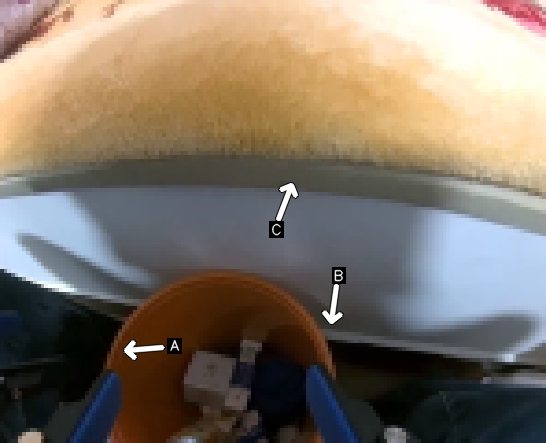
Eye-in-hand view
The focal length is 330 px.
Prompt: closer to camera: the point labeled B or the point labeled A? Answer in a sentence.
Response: Pretty sure it's the point labeled A.

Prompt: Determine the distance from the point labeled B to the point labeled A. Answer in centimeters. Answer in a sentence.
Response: It's about 26.0 cm.

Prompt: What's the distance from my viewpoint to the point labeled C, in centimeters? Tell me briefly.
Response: Somewhere near 18.1 cm.

